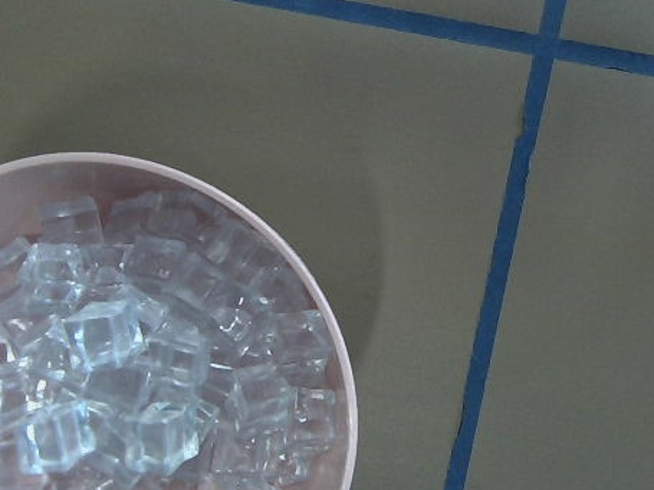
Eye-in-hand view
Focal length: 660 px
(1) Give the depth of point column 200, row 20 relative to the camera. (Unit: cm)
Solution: Roughly 33.5 cm from the viewpoint.
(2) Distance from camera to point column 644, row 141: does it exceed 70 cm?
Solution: no
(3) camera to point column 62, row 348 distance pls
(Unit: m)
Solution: Estimated at 0.302 m.
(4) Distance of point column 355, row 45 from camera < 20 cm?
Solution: no
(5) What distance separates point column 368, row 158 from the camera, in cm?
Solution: I'd estimate 33.2 cm.
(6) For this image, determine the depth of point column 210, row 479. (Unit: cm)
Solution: That's 31.1 cm.
